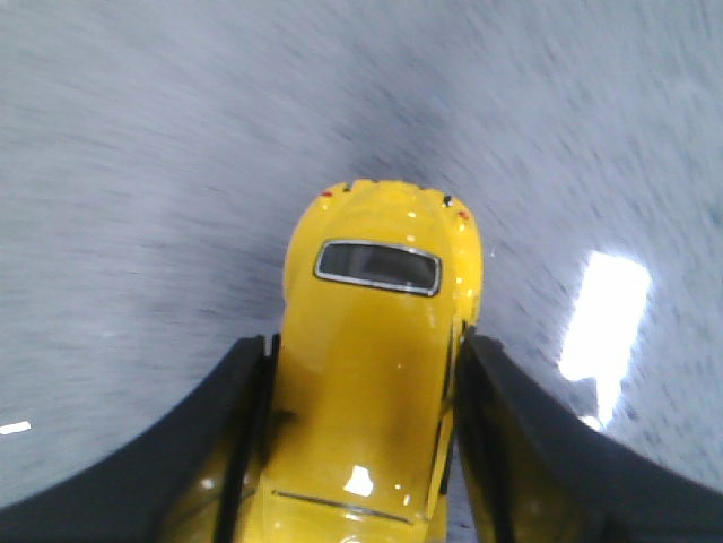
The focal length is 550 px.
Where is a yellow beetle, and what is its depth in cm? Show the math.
Position in the image: (382, 272)
Opposite edges: (279, 355), (451, 380)
Apparent size = sqrt((451 - 279)^2 + (380 - 355)^2) = 174 px
Actual size: about 3.5 cm
Distance = focal length * actual size / apparent size = 550 * 3.5 / 174 = 11.1 cm
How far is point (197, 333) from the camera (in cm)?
21.1
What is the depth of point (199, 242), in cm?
21.3
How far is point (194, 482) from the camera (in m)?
0.070
